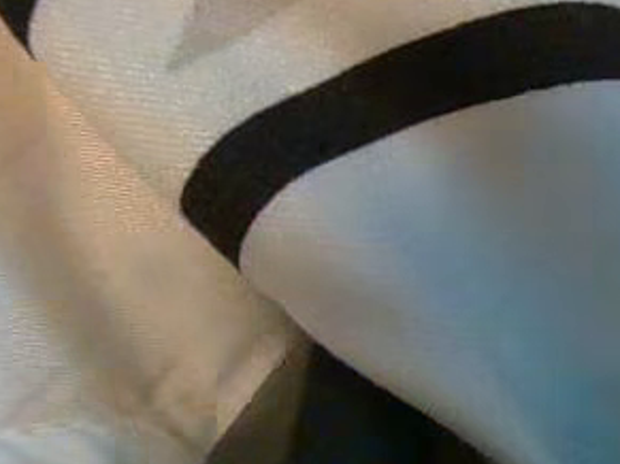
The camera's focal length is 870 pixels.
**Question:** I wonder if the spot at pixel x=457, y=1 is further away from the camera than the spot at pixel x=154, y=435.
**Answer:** no

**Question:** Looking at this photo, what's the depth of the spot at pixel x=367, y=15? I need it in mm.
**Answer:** 62mm

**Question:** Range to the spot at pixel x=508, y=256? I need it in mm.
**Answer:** 61mm

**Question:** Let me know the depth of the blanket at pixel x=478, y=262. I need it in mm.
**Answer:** 61mm

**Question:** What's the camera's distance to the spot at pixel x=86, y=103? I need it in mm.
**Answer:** 71mm

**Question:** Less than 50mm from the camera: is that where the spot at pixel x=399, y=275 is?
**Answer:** no

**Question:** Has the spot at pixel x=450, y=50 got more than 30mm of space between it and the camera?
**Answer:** yes

